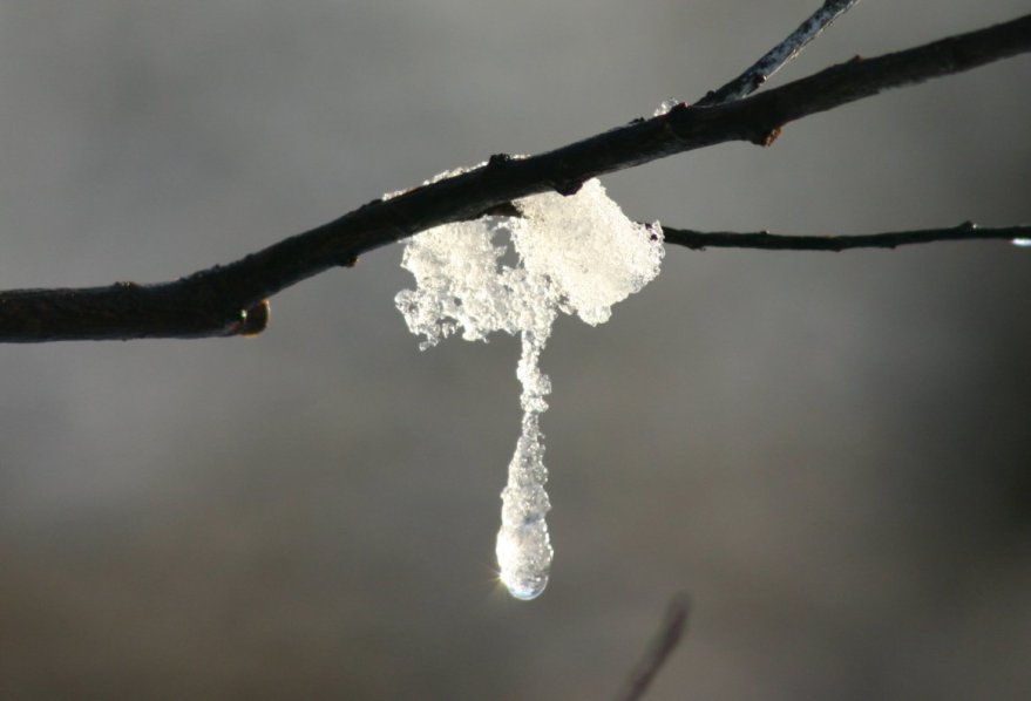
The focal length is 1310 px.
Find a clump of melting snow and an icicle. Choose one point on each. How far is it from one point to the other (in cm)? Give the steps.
Clump of melting snow: at (527, 305), depth ≈ 14.8 cm
Icicle: at (527, 489), depth ≈ 15.2 cm
Difference in the image plane ≈ 2.1 cm
Depth difference = 15.2 − 14.8 = 0.4 cm
Distance = √(difference in the image plane² + depth difference²) = √(2.1² + 0.4²) = 2.1 cm
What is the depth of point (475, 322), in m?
0.150
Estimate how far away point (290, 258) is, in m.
0.130
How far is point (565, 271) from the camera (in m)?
0.141
